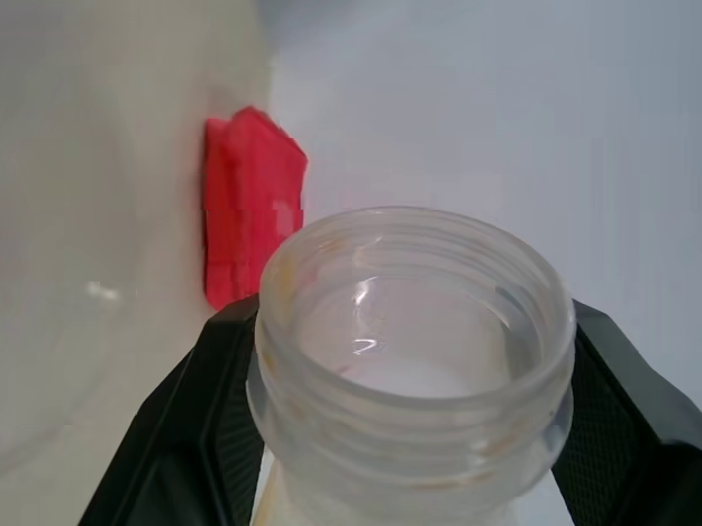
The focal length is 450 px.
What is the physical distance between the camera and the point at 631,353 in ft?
0.230

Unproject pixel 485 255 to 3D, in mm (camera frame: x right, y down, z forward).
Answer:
(26, -1, 87)

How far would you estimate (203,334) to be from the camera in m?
0.074

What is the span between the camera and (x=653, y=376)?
0.066 meters

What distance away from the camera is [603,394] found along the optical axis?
66 millimetres

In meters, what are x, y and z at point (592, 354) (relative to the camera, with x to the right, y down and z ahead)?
(0.038, 0.015, 0.070)

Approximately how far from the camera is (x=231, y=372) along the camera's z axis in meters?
0.066

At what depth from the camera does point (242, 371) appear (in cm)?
6.9

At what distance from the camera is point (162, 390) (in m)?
0.065

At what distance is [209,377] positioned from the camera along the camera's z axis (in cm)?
6.6

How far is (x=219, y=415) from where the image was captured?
61 mm
